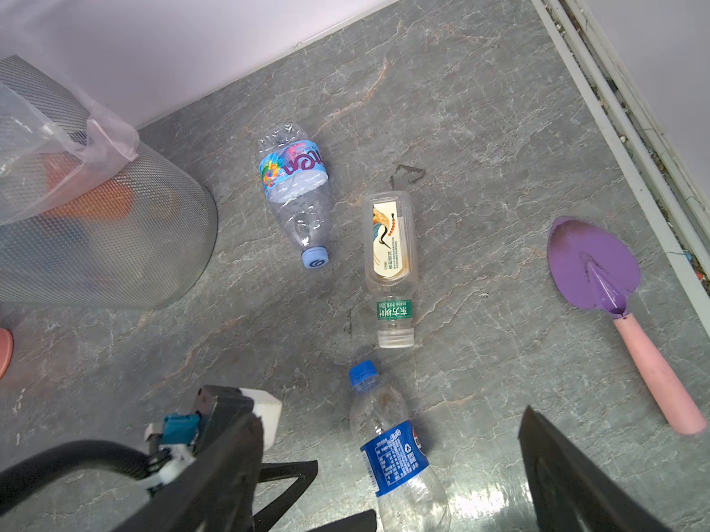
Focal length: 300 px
From the end effector fingertips to the tan bottle at (391, 259) it is 9.3 inches.
